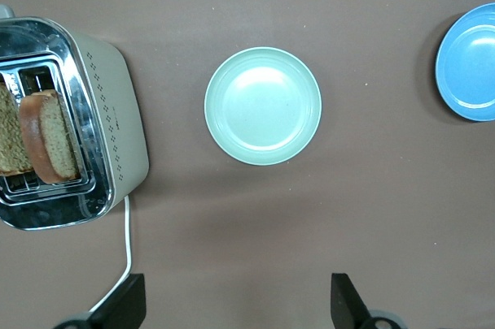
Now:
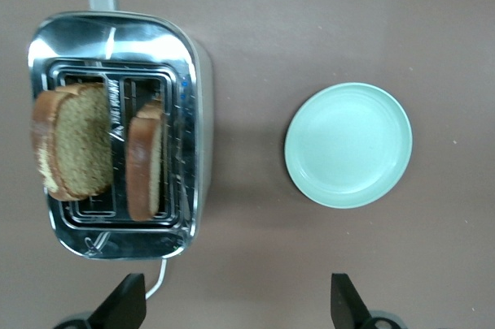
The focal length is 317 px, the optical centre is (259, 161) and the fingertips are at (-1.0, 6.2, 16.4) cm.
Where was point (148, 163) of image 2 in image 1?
[39, 129]
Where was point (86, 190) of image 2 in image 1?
[7, 167]
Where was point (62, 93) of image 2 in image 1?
out of view
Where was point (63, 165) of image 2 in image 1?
out of view
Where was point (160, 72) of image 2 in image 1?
[47, 60]
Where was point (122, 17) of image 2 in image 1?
[5, 21]
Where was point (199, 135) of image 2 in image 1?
[92, 106]
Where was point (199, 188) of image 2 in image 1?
[105, 151]
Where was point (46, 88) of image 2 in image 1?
out of view
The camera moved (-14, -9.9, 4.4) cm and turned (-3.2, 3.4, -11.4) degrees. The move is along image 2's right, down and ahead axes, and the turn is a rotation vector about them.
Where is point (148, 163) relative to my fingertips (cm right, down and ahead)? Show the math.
Same point in image 1: (39, 129)
Lens distortion: small
Corrected for the turn = (39, 129) rotated by (3.2, -3.4, 11.4) degrees = (21, 62)
Parallax in x = 21 − 148 = -127 px
Pixels from centre = 21 − 259 = -238 px
Depth = (focal length × move right − pixels from centre × move ahead) ÷ parallax = (317 × (-14) − (-238) × 4.4) ÷ (-127) = (-4438 − (-1047.2)) ÷ (-127) = -3390.8 ÷ (-127) = 26.7 cm
Right of the camera = (x − centre x) × depth ÷ focal length = (148 − 259) × 26.7 ÷ 317 = -9.3 cm
Down from the camera = (y − centre y) × depth ÷ focal length = (163 − 161) × 26.7 ÷ 317 = 0.2 cm
From the fingertips = (right, down, depth) − fingertips = (-9.3, 0.2, 26.7) − (-1.0, 6.2, 16.4) = (-8.3, -6.0, 10.3) cm
Between the fingers? no
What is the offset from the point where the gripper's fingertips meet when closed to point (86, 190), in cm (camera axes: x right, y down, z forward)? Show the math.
Same point in image 1: (7, 167)
Lens distortion: small
Corrected for the turn = (7, 167) rotated by (3.2, -3.4, 11.4) degrees = (-21, 95)
Parallax in x = -21 − 86 = -107 px
Pixels from centre = -21 − 259 = -280 px
Depth = (focal length × move right − pixels from centre × move ahead) ÷ parallax = (317 × (-14) − (-280) × 4.4) ÷ (-107) = (-4438 − (-1232)) ÷ (-107) = -3206 ÷ (-107) = 30.0 cm
Right of the camera = (x − centre x) × depth ÷ focal length = (86 − 259) × 30.0 ÷ 317 = -16.4 cm
Down from the camera = (y − centre y) × depth ÷ focal length = (190 − 161) × 30.0 ÷ 317 = 2.7 cm
From the fingertips = (right, down, depth) − fingertips = (-16.4, 2.7, 30.0) − (-1.0, 6.2, 16.4) = (-15.4, -3.5, 13.6) cm
Between the fingers? no
